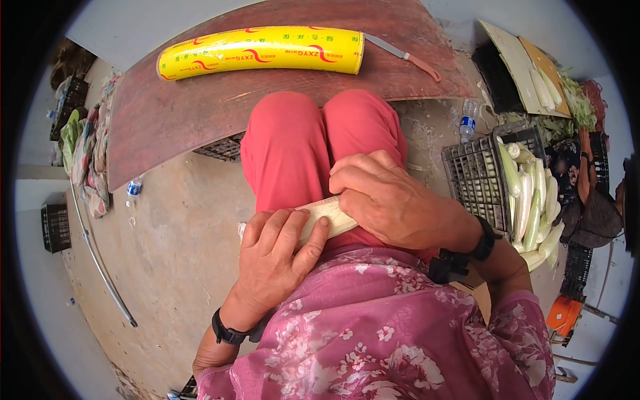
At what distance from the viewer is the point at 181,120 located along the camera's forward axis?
0.320 metres

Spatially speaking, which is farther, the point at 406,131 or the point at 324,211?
the point at 406,131

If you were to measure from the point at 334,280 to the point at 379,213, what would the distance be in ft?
0.360

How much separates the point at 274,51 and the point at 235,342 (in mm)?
453

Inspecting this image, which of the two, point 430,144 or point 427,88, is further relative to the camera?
point 430,144

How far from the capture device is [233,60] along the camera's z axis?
26.1 centimetres

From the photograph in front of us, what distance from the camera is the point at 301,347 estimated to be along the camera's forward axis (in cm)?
16.9

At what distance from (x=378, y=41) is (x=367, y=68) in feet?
0.312

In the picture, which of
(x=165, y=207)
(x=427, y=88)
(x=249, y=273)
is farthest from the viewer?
(x=165, y=207)

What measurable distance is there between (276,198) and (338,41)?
0.878ft

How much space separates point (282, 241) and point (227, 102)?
0.307m

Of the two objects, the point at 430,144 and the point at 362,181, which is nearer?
the point at 362,181

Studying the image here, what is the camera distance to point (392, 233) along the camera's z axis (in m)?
0.177

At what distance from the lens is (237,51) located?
0.820ft

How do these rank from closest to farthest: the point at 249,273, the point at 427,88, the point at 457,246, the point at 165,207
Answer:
the point at 457,246, the point at 249,273, the point at 427,88, the point at 165,207

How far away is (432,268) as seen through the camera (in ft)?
0.741

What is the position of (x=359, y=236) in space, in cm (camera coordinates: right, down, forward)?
(4.8, 4.5, 30.0)

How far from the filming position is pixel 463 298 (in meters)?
0.183

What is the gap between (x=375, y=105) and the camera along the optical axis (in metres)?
0.250

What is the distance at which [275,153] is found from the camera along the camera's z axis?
234 mm

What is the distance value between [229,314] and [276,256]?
0.404 feet

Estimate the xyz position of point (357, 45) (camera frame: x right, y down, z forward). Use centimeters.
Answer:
(4.8, -25.9, 25.2)

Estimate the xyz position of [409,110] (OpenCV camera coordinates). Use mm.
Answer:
(293, -341, 635)
